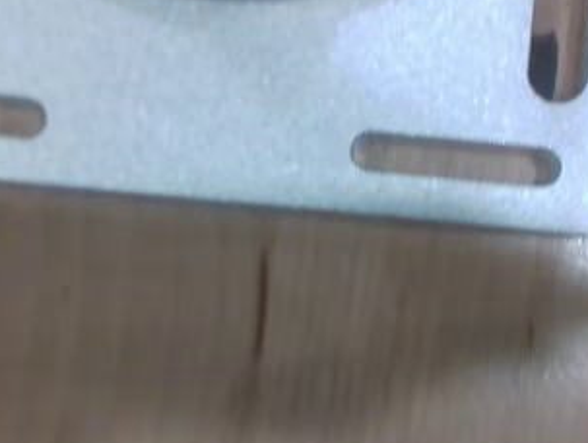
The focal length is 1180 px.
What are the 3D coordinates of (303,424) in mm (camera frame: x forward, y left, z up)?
(190, -2, -33)

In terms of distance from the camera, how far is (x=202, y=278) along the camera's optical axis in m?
0.191

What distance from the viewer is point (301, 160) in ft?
0.616

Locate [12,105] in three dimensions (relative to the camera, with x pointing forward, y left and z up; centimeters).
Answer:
(19.1, 4.4, 1.8)

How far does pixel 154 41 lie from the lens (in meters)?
0.188

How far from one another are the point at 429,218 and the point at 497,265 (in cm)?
1.4

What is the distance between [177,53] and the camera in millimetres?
188

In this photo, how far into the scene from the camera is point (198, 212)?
0.191 meters

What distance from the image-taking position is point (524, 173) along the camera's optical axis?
0.188 metres

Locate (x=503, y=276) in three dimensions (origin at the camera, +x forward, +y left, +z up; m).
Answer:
(0.189, -0.034, -0.009)

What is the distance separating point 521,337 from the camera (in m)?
0.189

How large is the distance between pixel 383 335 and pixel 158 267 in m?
0.038

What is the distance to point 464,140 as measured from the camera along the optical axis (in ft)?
0.610

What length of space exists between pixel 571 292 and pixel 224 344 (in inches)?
2.24

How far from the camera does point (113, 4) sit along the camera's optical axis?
0.188 m

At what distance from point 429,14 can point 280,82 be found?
0.084 ft

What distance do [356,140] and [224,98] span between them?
0.022 metres
